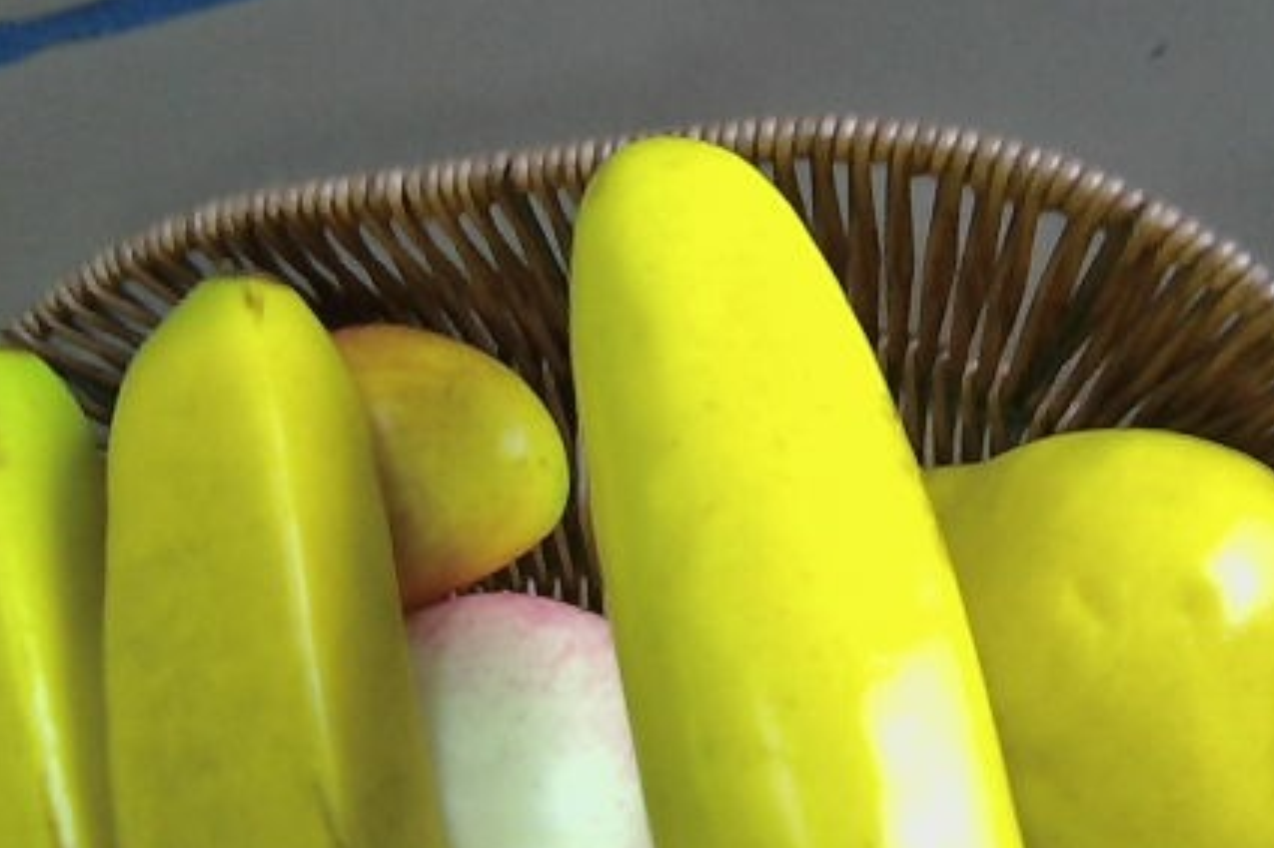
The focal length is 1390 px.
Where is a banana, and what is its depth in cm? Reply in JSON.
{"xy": [825, 792], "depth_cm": 12.6}
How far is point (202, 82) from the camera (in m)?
0.308
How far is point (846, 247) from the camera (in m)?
0.248
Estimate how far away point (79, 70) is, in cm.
31.5
